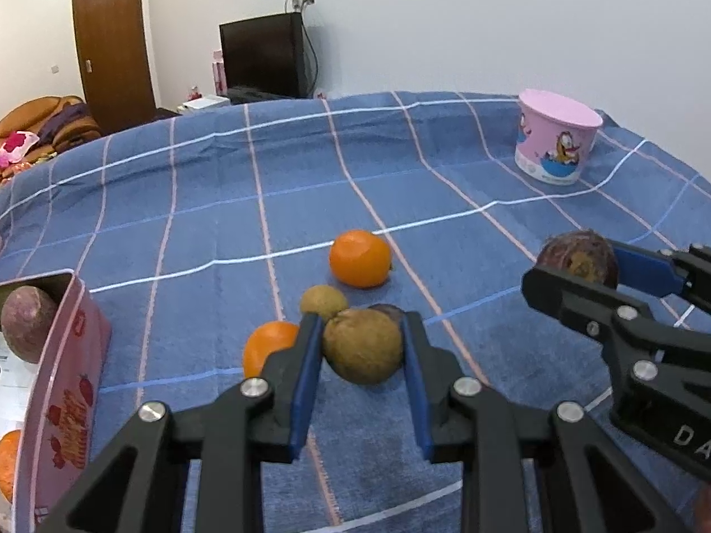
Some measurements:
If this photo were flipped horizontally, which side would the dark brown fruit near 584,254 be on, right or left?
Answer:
left
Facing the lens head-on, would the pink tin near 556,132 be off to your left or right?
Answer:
left
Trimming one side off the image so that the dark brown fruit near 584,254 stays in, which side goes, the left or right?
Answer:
left
